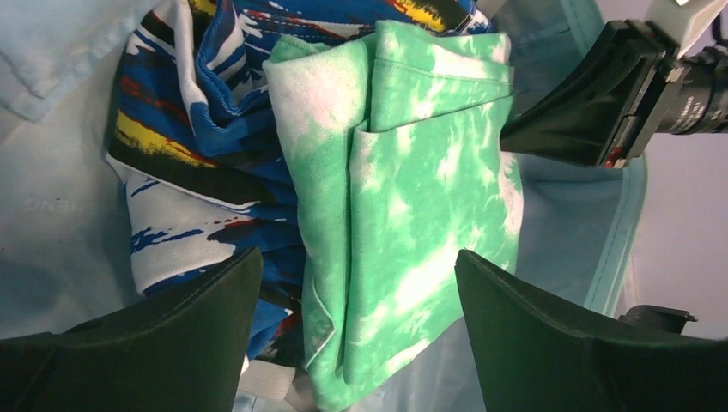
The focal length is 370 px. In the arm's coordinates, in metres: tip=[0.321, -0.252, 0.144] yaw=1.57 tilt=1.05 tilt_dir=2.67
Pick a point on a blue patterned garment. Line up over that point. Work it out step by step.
Blue patterned garment: pixel (196, 156)
Where the gripper would land: (320, 250)
Error right in the picture ≈ -0.045 m
Error up in the picture ≈ 0.045 m
Picture right, in the arm's axes = (cos(yaw), sin(yaw)) = (cos(1.57), sin(1.57)) = (0.001, 1.000)
Picture up, in the arm's axes = (-sin(yaw), cos(yaw)) = (-1.000, 0.001)
Move = error right · picture right + error up · picture up = -0.045 · (0.001, 1.000) + 0.045 · (-1.000, 0.001) = (-0.045, -0.045) m
Target = tip + move = (0.321, -0.252) + (-0.045, -0.045) = (0.276, -0.297) m
Distance to move = √((-0.045)² + (-0.045)²) = 0.064 m
Lined up before moving (within 0.02 m)? 0.064 ≥ 0.02, so no
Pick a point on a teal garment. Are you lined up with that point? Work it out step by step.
Teal garment: pixel (392, 102)
Where the gripper would land: (320, 250)
Error right in the picture ≈ 0.024 m
Error up in the picture ≈ 0.068 m
Picture right, in the arm's axes = (cos(yaw), sin(yaw)) = (cos(1.57), sin(1.57)) = (0.001, 1.000)
Picture up, in the arm's axes = (-sin(yaw), cos(yaw)) = (-1.000, 0.001)
Move = error right · picture right + error up · picture up = 0.024 · (0.001, 1.000) + 0.068 · (-1.000, 0.001) = (-0.068, 0.024) m
Target = tip + move = (0.321, -0.252) + (-0.068, 0.024) = (0.253, -0.228) m
Distance to move = √((-0.068)² + 0.024²) = 0.072 m
Lined up (within 0.02 m)? 0.072 ≥ 0.02, so no
